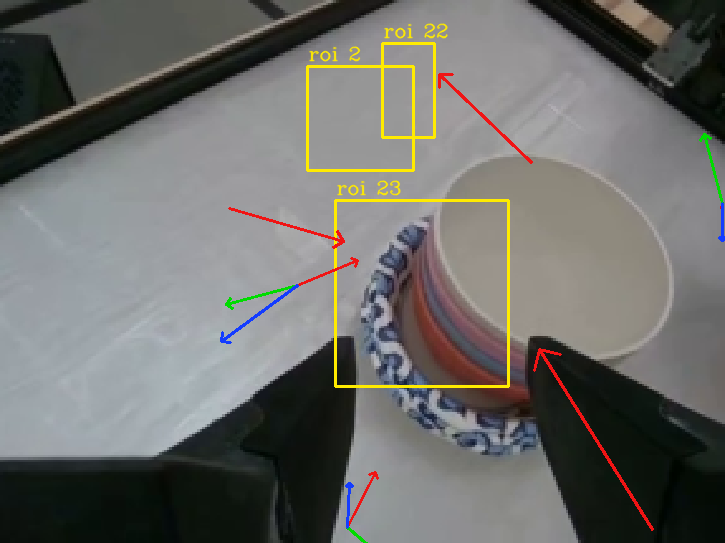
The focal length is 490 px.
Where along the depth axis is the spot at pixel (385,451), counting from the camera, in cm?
Approx. 34.6 centimeters.
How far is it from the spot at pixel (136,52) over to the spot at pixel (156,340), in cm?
Approx. 179.8 centimeters.
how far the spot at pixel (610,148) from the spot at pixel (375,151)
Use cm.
Approx. 30.5 centimeters.
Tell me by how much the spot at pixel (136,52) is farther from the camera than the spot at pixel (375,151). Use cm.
Approx. 130.6 centimeters.
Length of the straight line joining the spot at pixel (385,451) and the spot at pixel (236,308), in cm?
Approx. 15.6 centimeters.
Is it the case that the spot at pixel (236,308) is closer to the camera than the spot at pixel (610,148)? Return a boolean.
True
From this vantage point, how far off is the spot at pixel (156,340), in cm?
Approx. 35.9 centimeters.
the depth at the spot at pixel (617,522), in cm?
Approx. 6.8 centimeters.
